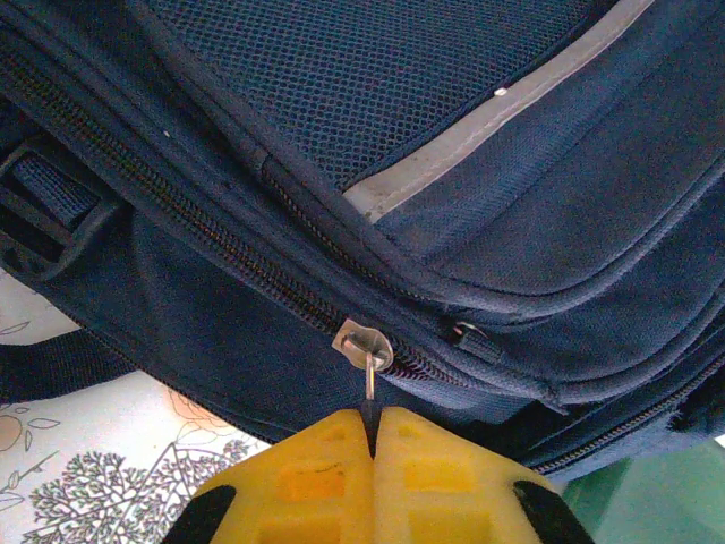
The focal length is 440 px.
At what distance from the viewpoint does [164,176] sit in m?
0.098

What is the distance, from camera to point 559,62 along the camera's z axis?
0.127 m

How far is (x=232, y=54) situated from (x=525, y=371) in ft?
0.340

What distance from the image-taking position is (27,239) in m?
0.124

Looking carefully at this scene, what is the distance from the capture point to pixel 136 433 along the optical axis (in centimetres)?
17.1

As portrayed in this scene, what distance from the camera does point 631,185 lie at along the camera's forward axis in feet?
0.405

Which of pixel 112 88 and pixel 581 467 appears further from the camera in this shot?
pixel 581 467

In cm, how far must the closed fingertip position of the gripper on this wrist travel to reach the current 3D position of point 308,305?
3.2

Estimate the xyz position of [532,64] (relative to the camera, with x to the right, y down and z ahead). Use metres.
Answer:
(0.048, -0.060, 0.126)

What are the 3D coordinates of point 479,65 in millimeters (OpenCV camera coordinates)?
(31, -57, 121)

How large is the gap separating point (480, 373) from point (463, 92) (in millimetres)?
73

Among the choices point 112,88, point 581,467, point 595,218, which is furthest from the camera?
point 581,467

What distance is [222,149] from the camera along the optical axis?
0.328 ft

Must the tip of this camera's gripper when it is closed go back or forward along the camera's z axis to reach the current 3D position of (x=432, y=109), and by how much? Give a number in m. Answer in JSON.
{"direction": "forward", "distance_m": 0.020}

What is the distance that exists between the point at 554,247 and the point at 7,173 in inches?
5.72

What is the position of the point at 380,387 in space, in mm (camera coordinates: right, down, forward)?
(4, 32, 122)

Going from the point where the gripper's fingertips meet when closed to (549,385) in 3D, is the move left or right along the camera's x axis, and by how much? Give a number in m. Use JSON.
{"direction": "right", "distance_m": 0.044}

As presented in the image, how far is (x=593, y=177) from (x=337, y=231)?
78 millimetres

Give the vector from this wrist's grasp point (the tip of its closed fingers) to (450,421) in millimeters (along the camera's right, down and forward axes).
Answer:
(23, 9, 34)

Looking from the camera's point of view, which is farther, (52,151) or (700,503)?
(700,503)

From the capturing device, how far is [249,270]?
3.97 inches

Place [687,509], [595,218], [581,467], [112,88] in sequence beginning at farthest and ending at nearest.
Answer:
[687,509] → [581,467] → [595,218] → [112,88]

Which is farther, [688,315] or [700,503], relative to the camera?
[700,503]

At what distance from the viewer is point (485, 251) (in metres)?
0.108

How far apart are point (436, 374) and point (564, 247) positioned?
0.152ft

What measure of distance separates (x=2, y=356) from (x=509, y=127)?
19.4 centimetres

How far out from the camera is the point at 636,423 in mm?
129
